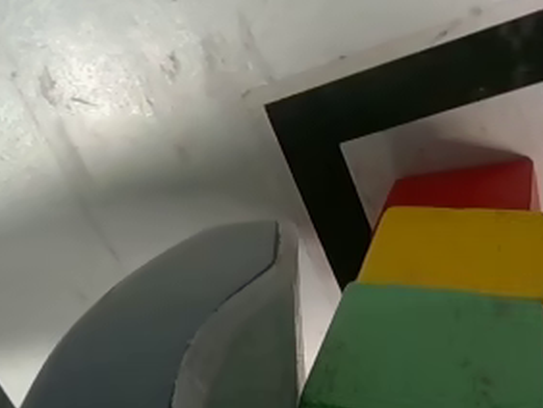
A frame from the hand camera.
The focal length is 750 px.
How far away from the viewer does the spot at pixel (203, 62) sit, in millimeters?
234
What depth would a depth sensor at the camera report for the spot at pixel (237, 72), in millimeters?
231
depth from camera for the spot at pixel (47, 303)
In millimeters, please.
296
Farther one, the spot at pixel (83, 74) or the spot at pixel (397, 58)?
spot at pixel (83, 74)
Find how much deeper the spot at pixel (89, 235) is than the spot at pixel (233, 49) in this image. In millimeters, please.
46
